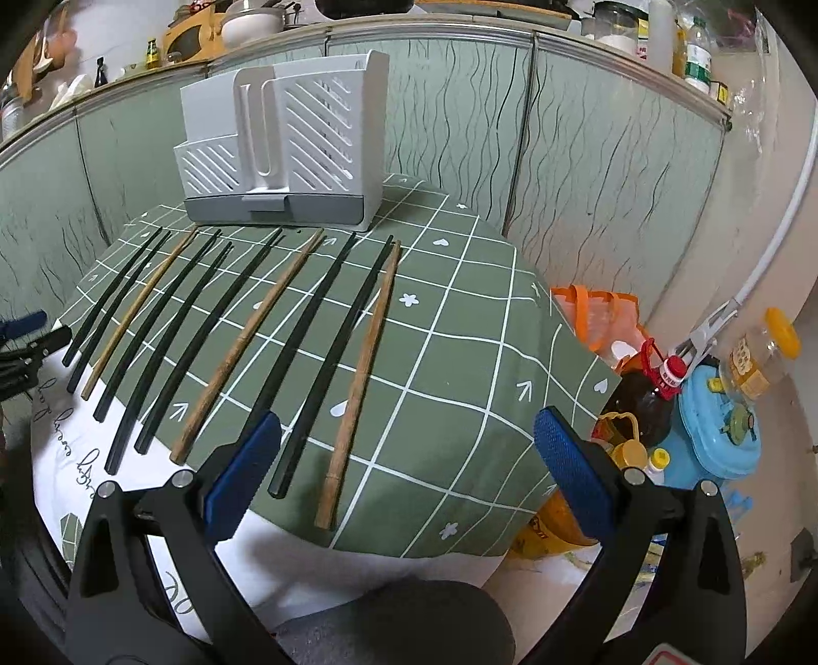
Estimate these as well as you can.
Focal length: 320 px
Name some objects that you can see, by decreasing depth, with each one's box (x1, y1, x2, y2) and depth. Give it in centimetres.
1. orange bag: [551, 284, 648, 368], 55.0 cm
2. dark bottle with red cap: [605, 339, 687, 449], 38.1 cm
3. clear jar with yellow lid: [610, 439, 648, 470], 26.5 cm
4. black chopstick: [238, 233, 356, 441], 17.0 cm
5. black chopstick: [267, 236, 393, 499], 14.6 cm
6. black chopstick: [134, 235, 280, 454], 14.2 cm
7. wooden chopstick: [314, 241, 401, 529], 12.4 cm

